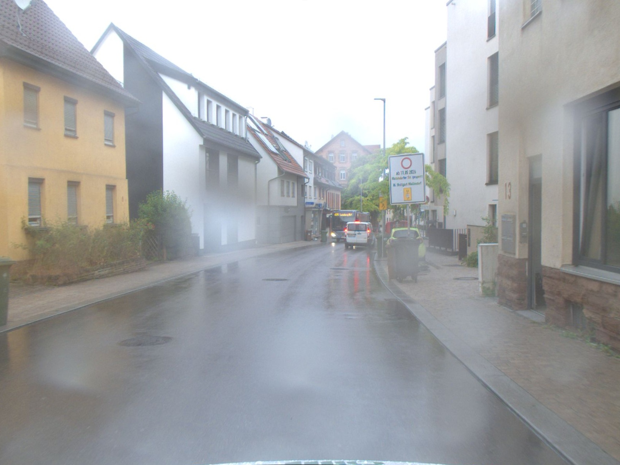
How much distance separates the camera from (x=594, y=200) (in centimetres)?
919

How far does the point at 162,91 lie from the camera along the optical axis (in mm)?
31483

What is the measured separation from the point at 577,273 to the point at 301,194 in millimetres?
53416

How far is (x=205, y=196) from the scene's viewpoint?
32.3 m

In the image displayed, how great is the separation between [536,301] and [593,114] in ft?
12.0

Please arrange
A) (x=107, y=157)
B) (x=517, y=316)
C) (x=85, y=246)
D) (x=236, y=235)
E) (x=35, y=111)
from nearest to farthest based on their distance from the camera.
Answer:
(x=517, y=316) < (x=35, y=111) < (x=85, y=246) < (x=107, y=157) < (x=236, y=235)

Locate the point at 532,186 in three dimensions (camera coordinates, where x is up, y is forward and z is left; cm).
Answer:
(77, 1118, -395)

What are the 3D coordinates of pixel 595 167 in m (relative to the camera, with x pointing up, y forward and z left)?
(0.89, 9.08, -4.12)

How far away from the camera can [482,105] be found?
103ft

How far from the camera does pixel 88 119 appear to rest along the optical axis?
20.2 metres

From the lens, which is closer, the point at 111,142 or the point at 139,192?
the point at 111,142

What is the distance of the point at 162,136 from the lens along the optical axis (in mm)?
31518

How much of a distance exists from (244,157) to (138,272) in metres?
19.0

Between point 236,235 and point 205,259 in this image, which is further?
point 236,235

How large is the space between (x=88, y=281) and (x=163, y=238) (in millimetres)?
9746

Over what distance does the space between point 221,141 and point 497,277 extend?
22.6 meters

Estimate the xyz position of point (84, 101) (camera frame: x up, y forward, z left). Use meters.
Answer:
(3.99, 19.84, 7.20)

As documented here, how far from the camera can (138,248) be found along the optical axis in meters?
22.0

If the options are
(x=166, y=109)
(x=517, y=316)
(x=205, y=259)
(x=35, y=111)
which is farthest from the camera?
(x=166, y=109)

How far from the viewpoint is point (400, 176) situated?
2136 centimetres

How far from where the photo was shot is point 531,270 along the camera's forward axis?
1127 cm

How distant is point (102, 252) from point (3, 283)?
9472mm

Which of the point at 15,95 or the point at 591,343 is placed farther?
the point at 15,95
